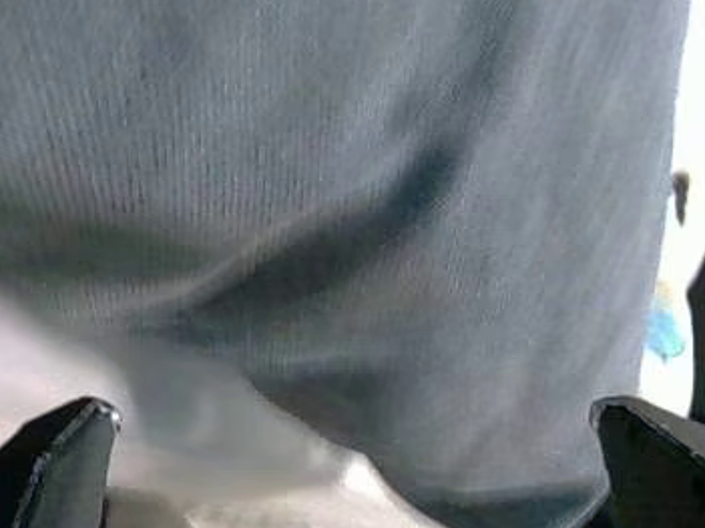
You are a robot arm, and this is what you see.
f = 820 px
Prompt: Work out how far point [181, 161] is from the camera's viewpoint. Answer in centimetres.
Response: I'd say 9 cm.

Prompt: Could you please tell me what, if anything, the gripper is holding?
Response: The gripper doesn't appear to be gripping anything, as its tips are spread apart with grey fabric between them.

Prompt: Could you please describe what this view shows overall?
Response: A close-up of grey, finely ribbed fabric fills most of the view, with soft folds running across it. A pale surface shows beneath it at the lower left, and a bright strip with a small blue patch is visible along the right side. Dark gripper tips appear at the two lower corners.

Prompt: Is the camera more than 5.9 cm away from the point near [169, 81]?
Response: Yep

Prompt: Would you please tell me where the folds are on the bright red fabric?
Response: The fabric is actually grey rather than red, and its most noticeable fold runs diagonally across the middle.

